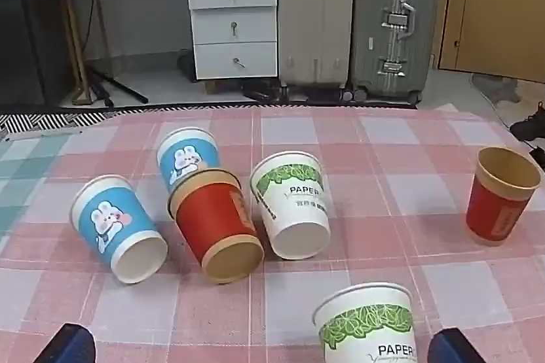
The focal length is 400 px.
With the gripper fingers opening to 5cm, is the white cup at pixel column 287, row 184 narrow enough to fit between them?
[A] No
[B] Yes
A
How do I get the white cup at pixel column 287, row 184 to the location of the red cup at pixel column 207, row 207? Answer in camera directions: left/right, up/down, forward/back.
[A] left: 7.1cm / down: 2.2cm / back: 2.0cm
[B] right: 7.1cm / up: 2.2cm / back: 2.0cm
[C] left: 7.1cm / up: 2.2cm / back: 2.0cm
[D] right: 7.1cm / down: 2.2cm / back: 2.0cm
A
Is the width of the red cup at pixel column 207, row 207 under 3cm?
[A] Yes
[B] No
B
